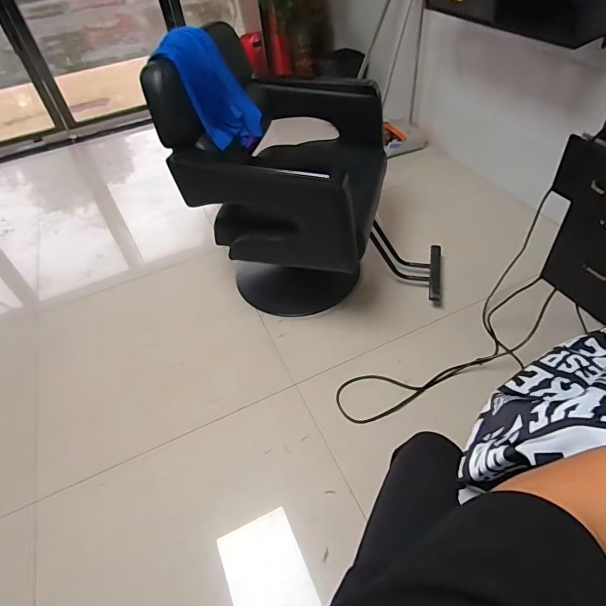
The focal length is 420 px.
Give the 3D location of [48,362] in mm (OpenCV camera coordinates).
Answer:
(-829, 193, 1362)

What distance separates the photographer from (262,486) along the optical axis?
114.7cm

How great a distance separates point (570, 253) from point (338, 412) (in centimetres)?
82.6

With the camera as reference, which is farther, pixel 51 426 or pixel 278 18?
pixel 278 18

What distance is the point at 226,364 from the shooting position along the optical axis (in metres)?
1.41

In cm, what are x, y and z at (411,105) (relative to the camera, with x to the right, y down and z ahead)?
(52.8, -96.3, 199.6)

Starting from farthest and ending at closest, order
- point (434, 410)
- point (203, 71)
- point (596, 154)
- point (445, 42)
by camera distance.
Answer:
1. point (445, 42)
2. point (434, 410)
3. point (203, 71)
4. point (596, 154)

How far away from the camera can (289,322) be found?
1.47 m

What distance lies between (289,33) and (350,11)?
338 millimetres

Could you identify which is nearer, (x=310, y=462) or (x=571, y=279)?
(x=310, y=462)

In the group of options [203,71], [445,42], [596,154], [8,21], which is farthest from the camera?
[8,21]

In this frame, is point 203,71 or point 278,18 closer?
point 203,71

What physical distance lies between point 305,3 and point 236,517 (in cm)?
231.9

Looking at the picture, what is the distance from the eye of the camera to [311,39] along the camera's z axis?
221.6 cm

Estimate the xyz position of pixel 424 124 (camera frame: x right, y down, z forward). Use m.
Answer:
(0.599, -0.883, 2.029)

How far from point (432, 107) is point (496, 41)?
38.7 centimetres

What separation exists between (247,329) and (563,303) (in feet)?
3.36

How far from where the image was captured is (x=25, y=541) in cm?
105.0

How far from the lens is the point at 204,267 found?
5.479 feet

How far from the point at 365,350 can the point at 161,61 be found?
3.271 feet

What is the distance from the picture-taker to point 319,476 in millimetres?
1118

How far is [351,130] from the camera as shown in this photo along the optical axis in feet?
4.67

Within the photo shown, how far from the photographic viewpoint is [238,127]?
1188mm
